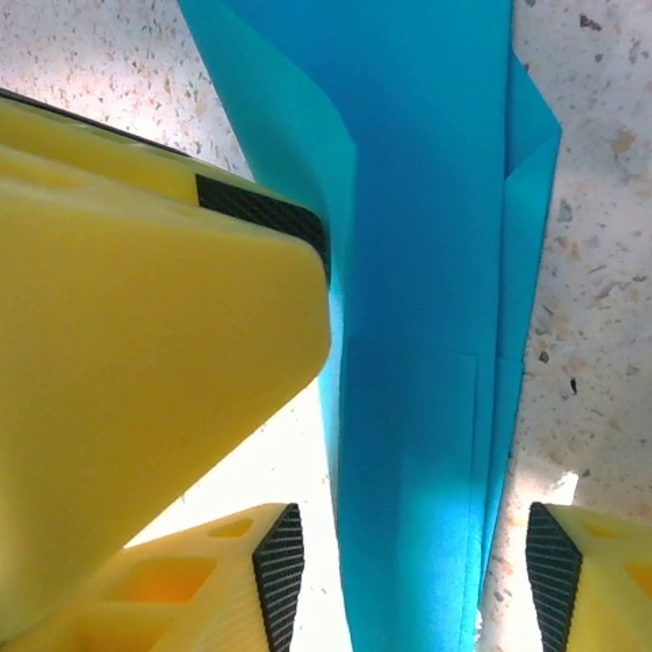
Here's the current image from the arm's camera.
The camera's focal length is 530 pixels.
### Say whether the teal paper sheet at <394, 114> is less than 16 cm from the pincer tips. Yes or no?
yes

